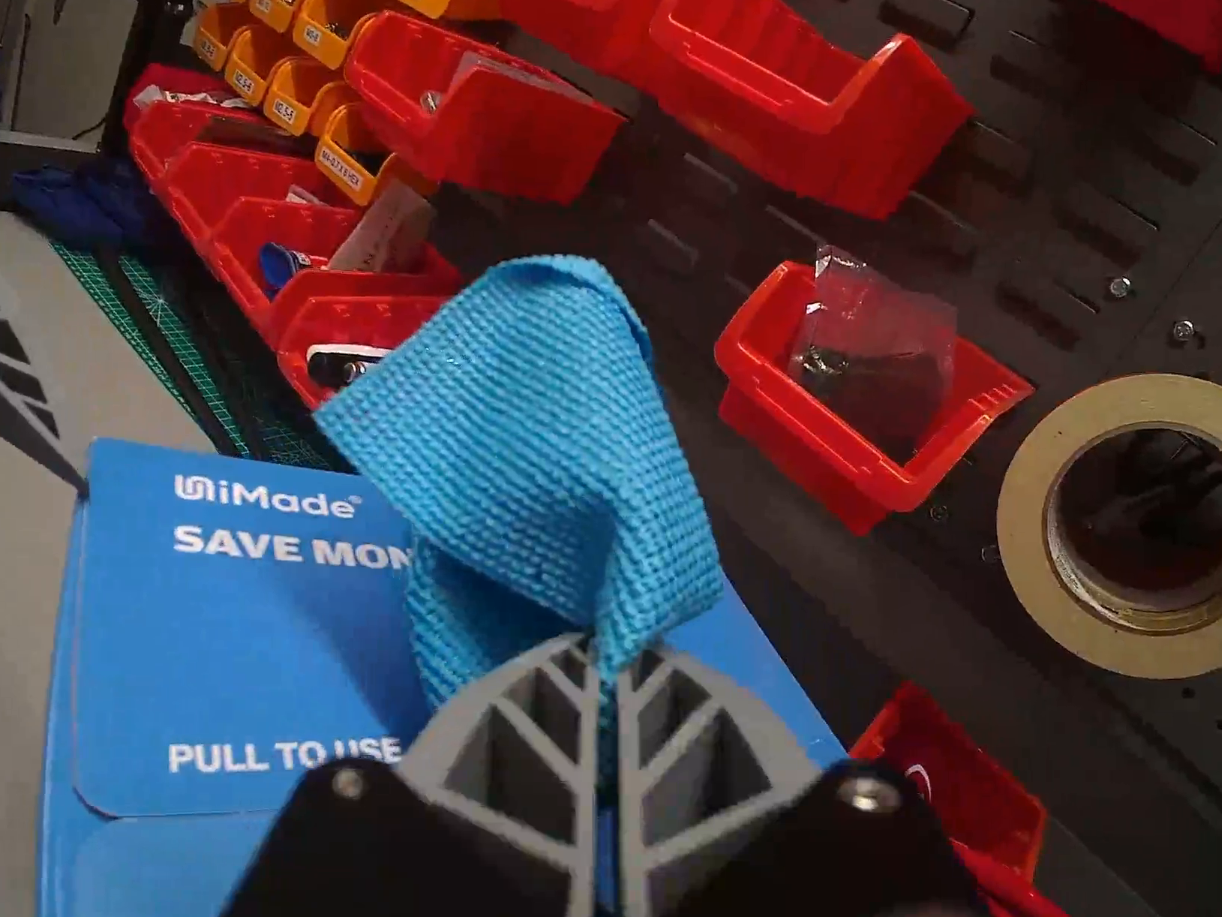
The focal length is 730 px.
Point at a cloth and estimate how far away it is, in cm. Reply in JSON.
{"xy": [514, 432], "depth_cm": 11.8}
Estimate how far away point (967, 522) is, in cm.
39.9
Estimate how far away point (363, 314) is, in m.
0.479
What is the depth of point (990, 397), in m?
0.309
